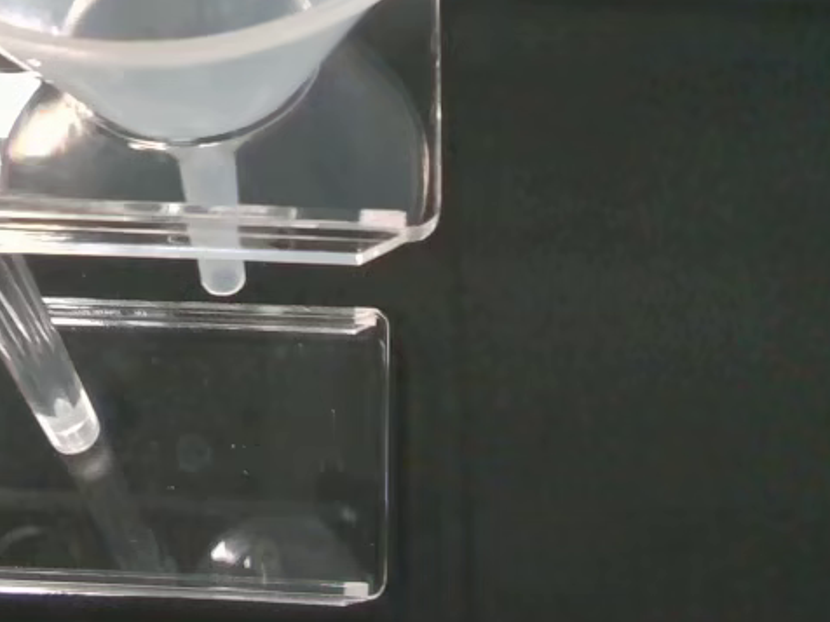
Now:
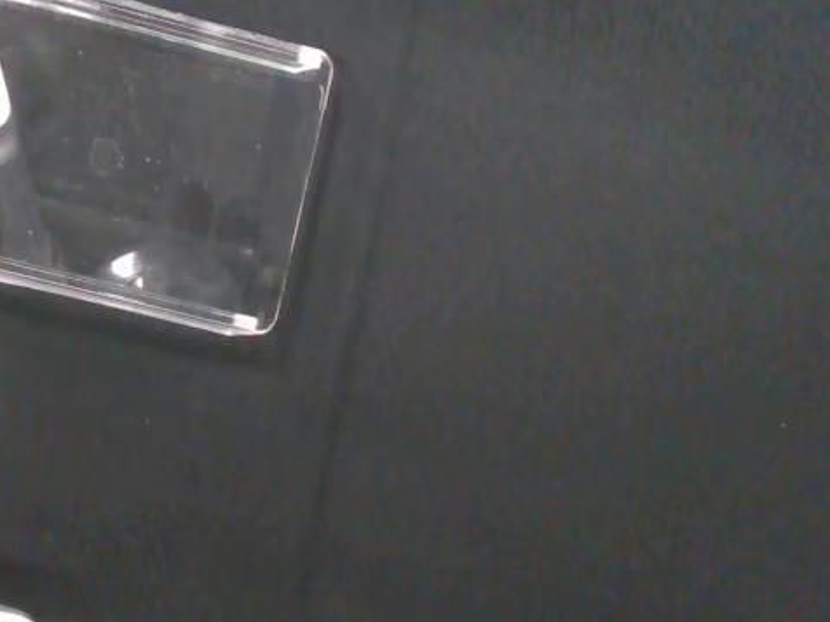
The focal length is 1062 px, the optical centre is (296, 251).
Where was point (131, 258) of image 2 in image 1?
[236, 542]
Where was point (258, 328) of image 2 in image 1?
[370, 593]
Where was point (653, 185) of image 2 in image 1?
[726, 369]
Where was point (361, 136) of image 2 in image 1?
[430, 380]
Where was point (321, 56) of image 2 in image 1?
[375, 313]
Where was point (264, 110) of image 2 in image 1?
[332, 374]
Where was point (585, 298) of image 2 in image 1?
[690, 497]
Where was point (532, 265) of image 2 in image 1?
[628, 473]
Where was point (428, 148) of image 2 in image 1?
[496, 378]
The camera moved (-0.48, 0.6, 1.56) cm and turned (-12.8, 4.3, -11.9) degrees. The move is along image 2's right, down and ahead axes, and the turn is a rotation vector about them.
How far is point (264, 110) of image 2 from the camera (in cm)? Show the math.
Match in image 1: (332, 374)
Lens distortion: small
Without the rotation = (332, 374) rotated by (12.8, -4.3, 11.9) degrees = (251, 134)
Parallax in y = 134 - 110 = 24 px
Pixels from centre = 134 - 251 = -117 px
Depth = (focal length × move down - pixels from centre × move ahead) / parallax = (1062 × 0.6 - (-117) × 1.56) / 24 = (637.2 - (-182.52)) / 24 = 819.72 / 24 = 34.2 cm
